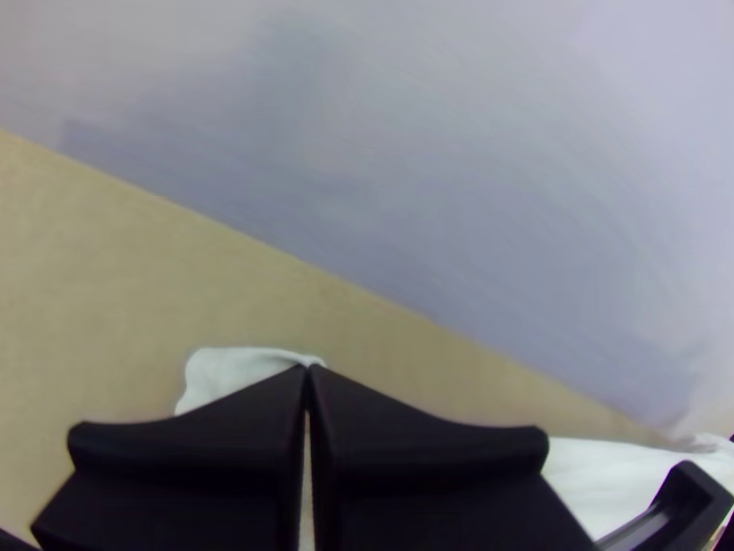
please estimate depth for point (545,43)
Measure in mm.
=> I'd estimate 176 mm.
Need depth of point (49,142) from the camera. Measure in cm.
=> Looks like 26.0 cm.
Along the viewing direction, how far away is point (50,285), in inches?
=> Somewhere near 4.2 in.
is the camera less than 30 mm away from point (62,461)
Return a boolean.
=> False
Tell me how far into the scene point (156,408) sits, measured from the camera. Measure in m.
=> Close to 0.109 m.
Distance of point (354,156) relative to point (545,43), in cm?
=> It comes to 17.5 cm.
